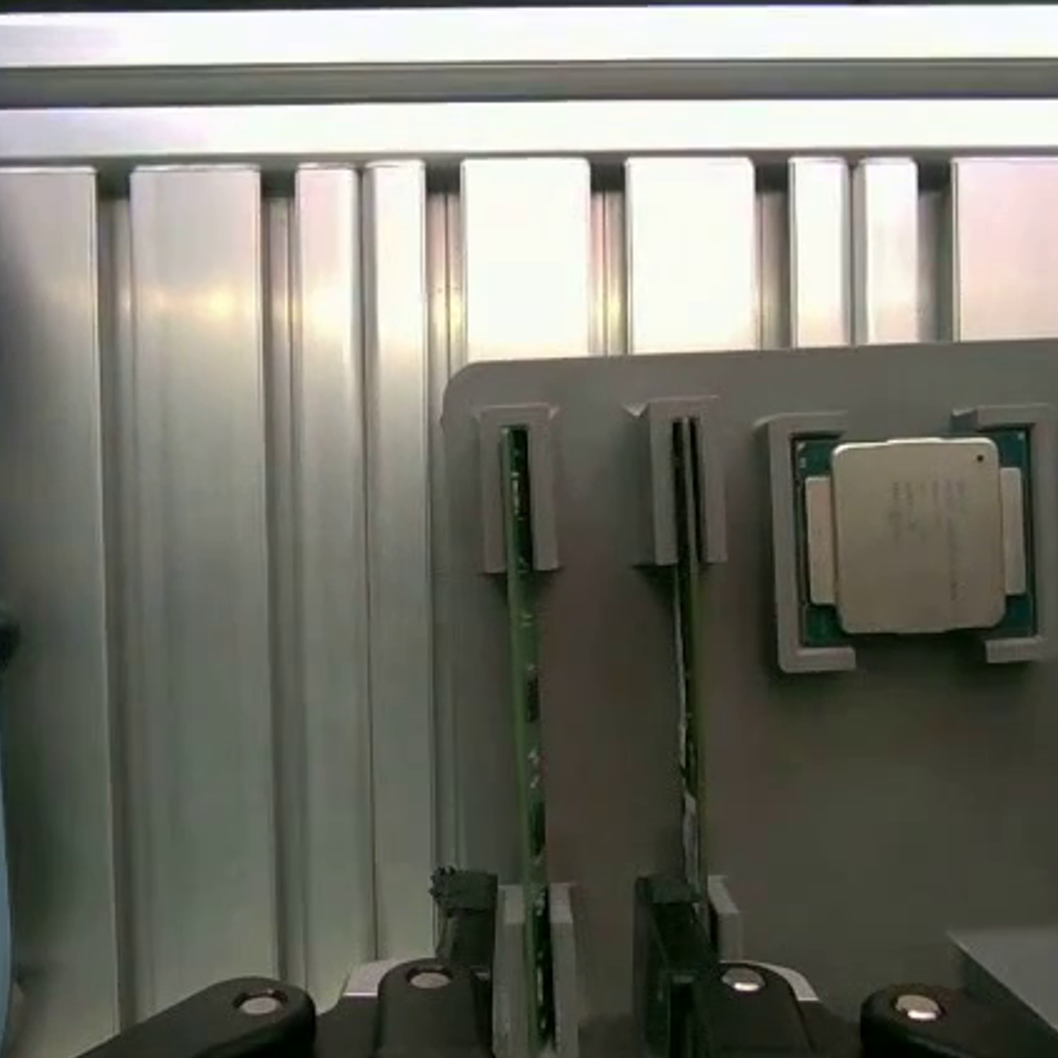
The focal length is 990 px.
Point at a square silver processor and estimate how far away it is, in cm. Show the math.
Location: (919, 546)
Edge pixels: (914, 441), (923, 631)
Span in the image = √((923 − 914)² + (631 − 441)²) = 190 px
Actual span ≈ 4.2 cm
Distance from the camera = focal length × actual span / span in the image = 990 × 4.2 / 190 = 21.9 cm
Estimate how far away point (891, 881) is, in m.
0.233
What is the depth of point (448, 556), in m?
0.235
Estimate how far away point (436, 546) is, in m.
0.237
